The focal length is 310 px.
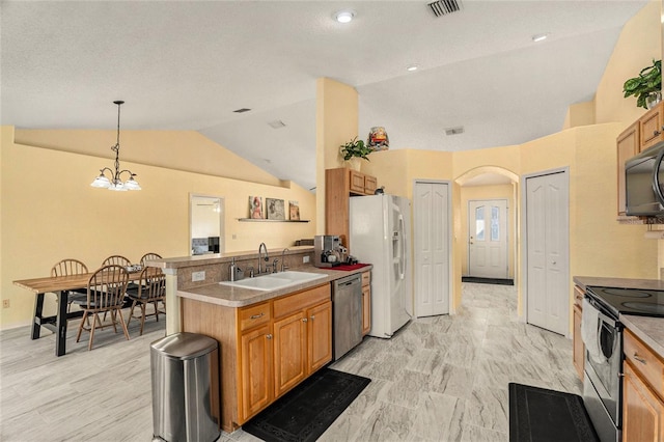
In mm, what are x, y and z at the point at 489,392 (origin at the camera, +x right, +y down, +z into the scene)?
(1342, 1466, 2660)

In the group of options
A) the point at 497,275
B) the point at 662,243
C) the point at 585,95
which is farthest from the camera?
the point at 497,275

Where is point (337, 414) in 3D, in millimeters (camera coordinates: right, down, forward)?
(43, 1463, 2355)

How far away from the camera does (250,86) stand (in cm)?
431

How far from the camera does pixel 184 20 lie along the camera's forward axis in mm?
2576

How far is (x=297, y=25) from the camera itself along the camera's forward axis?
2963 mm

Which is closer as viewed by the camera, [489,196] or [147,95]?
[147,95]

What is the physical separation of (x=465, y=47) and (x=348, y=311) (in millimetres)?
3285

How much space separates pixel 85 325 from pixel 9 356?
104cm

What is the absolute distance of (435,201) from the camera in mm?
4977

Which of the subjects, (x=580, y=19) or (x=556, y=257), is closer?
(x=580, y=19)

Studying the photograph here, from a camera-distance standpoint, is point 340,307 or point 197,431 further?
point 340,307

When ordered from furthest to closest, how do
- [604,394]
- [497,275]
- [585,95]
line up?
[497,275] → [585,95] → [604,394]

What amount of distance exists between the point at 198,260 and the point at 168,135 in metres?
4.94

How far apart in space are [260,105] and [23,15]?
3.24m

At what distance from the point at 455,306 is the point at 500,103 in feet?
10.8

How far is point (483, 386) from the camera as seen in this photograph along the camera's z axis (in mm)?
2762

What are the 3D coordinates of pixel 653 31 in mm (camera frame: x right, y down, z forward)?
(3006, -1772, 2916)

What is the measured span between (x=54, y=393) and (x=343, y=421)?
2551 millimetres

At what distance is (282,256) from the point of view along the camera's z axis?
11.3 ft

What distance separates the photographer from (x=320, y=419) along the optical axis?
2295mm

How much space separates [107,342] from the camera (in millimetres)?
3908

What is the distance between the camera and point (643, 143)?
7.14ft
